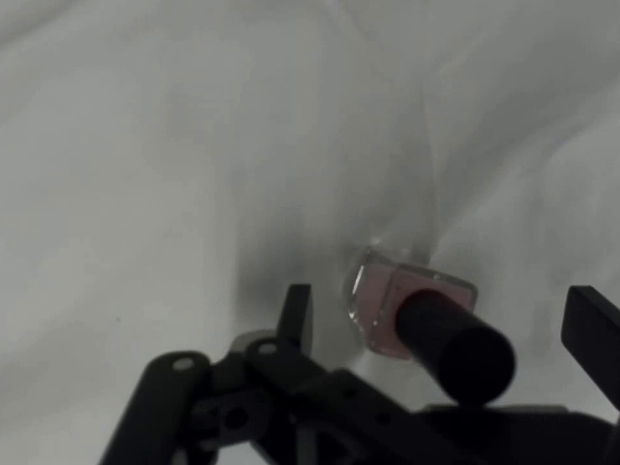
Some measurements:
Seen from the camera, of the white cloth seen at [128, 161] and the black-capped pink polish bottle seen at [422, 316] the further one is the white cloth.
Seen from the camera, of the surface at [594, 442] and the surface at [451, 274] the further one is the surface at [451, 274].
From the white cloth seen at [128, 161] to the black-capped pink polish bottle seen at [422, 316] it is 4.2 in.
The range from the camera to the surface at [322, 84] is 6.3 in.
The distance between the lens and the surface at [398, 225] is 6.8 in.
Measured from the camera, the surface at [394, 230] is 6.8 in away.
